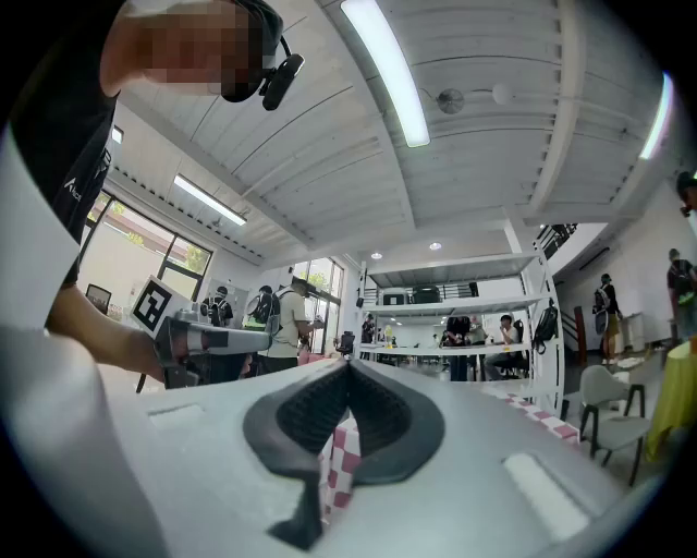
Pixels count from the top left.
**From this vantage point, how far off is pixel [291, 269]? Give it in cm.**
The camera is separated from pixel [291, 269] by 562.0 centimetres.

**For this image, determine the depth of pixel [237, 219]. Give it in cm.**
The distance from the camera to pixel [237, 219] is 228.4 centimetres.

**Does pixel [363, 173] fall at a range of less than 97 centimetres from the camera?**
no

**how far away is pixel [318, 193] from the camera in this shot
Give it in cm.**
Pixel [318, 193] lies at roughly 229.5 centimetres from the camera.

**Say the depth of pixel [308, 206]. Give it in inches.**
Relative to the camera, pixel [308, 206] sits at a depth of 101.4 inches.

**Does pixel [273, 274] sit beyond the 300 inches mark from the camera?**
no

